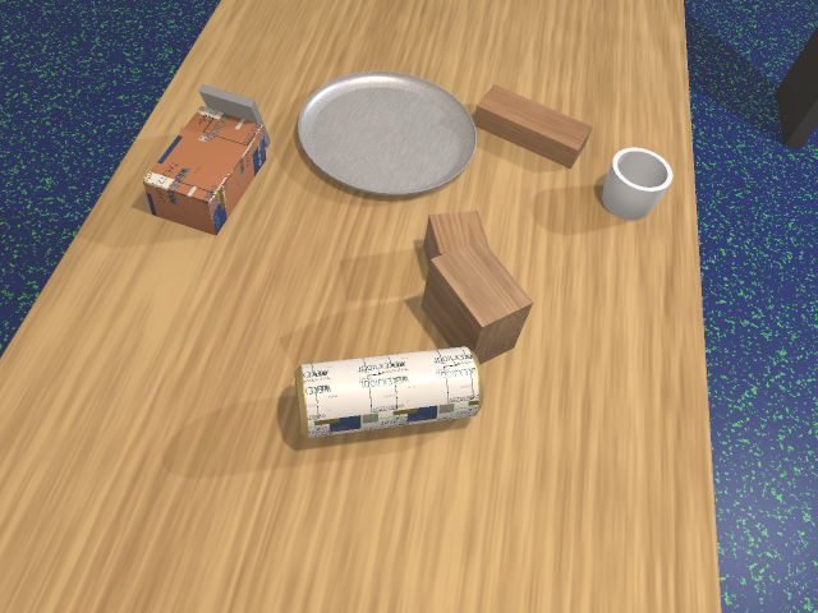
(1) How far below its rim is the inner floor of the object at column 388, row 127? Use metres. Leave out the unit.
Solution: 0.010
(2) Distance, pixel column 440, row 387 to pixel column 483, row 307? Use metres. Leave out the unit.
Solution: 0.071
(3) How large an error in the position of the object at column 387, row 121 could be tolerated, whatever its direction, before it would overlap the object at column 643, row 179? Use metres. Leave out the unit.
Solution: 0.130
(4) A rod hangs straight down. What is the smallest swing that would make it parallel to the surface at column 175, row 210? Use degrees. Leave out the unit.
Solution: 0
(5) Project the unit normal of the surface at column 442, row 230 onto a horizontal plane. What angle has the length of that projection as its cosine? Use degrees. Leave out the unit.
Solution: 90
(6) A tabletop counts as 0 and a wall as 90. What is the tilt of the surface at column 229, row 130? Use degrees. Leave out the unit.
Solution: 0
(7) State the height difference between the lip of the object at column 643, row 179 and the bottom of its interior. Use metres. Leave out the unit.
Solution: 0.040
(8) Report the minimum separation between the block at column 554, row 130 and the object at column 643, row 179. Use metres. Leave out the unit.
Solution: 0.037
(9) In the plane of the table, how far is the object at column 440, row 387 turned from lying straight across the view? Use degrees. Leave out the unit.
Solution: 11
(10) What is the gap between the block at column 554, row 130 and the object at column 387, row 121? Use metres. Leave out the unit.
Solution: 0.005
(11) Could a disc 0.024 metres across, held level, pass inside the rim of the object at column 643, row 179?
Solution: Yes.
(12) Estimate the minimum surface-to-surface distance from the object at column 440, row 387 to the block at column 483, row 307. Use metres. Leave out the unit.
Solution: 0.004
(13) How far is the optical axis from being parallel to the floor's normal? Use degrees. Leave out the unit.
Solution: 35
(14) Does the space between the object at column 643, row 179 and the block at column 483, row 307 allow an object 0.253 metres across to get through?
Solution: No.
